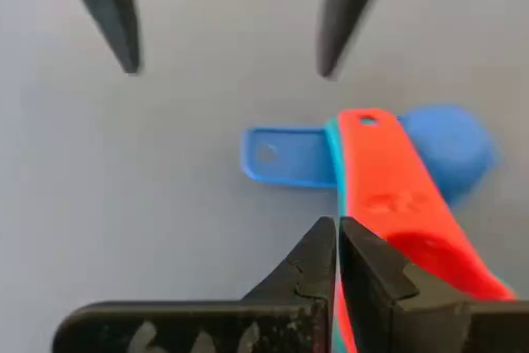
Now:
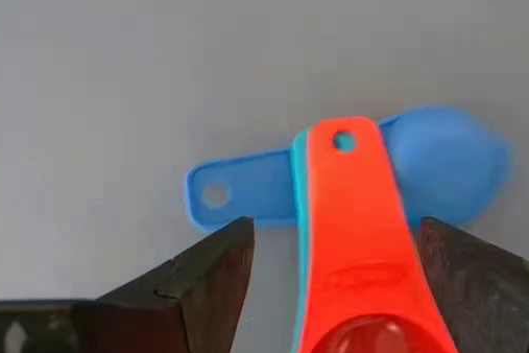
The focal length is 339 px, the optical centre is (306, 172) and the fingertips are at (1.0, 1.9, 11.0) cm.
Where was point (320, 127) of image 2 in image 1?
[349, 112]
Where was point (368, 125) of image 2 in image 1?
[388, 114]
